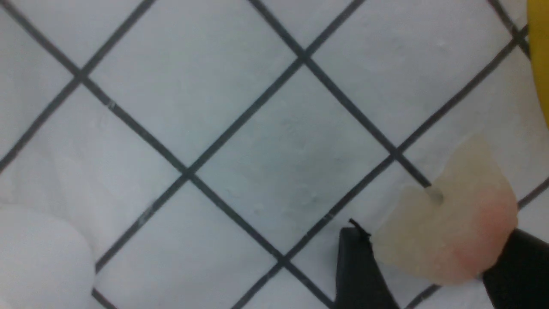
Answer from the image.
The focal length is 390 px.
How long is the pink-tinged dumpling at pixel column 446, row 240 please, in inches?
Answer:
Approximately 1.7 in
